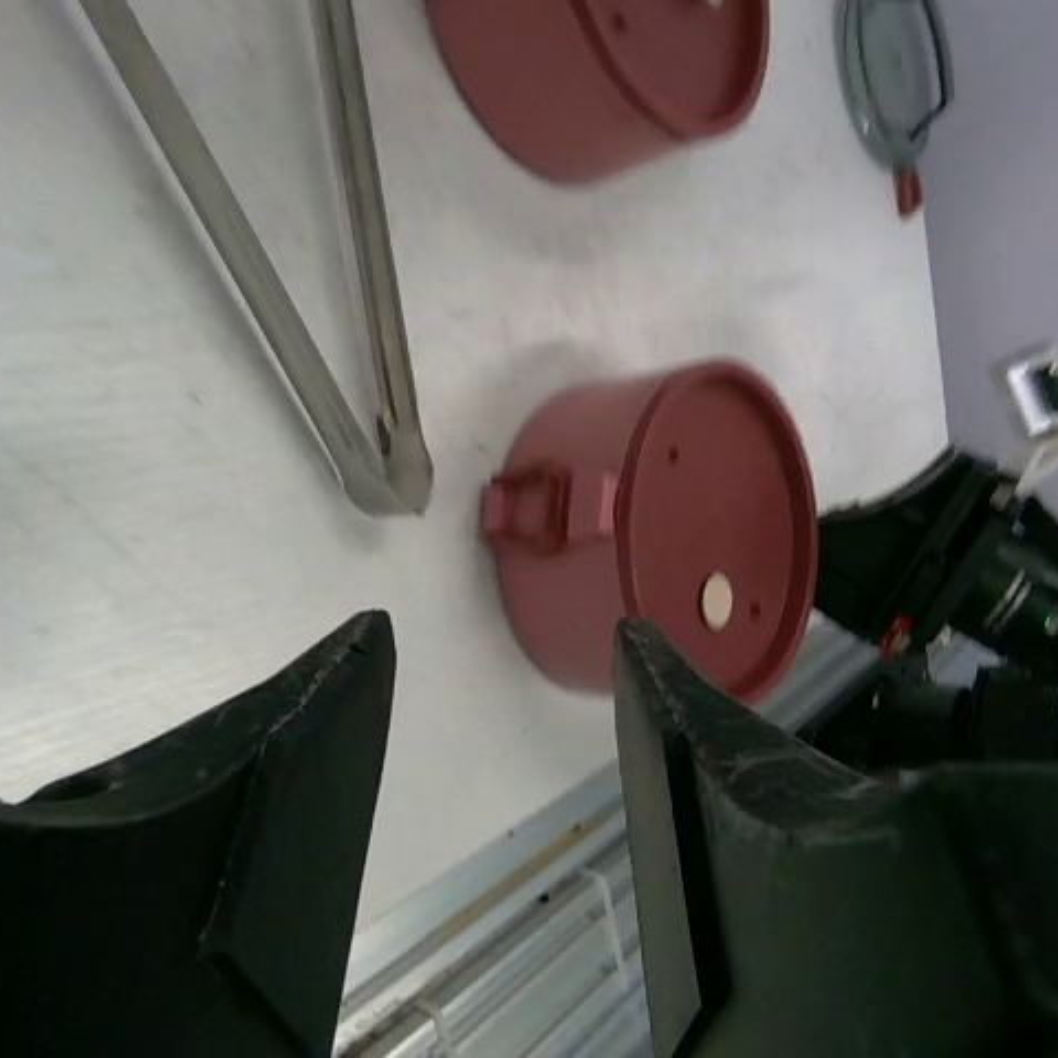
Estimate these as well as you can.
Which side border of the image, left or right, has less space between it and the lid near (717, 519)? right
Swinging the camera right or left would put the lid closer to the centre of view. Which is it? right
